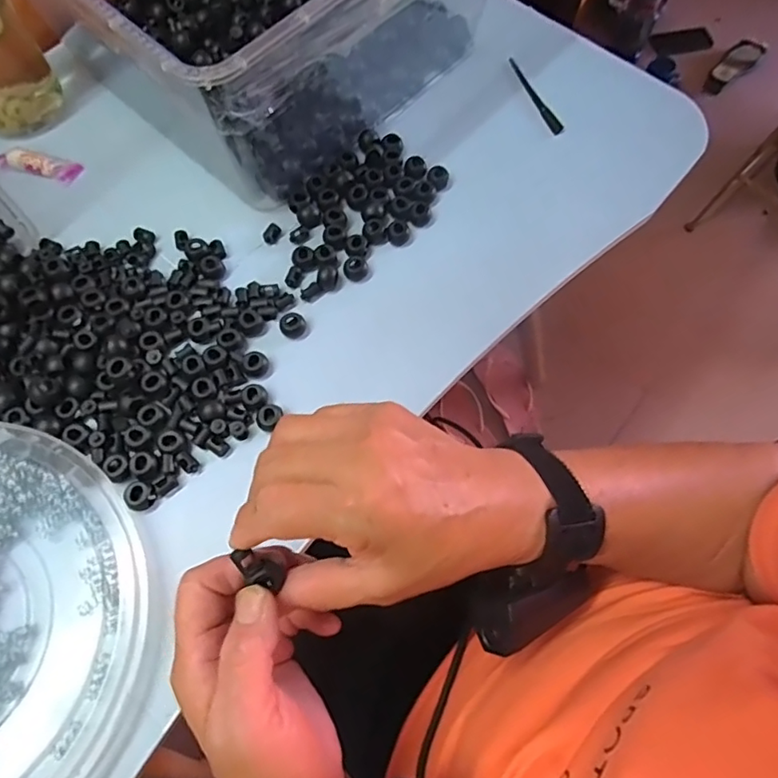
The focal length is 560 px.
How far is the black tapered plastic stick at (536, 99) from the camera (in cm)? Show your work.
Opposite edges: (510, 58), (560, 133)
True span ≈ 7.6 cm
Span in the image = √((560 − 510)² + (133 − 58)²) = 90 px
Depth = focal length × true span ÷ span in the image = 560 × 7.6 ÷ 90 = 47.3 cm
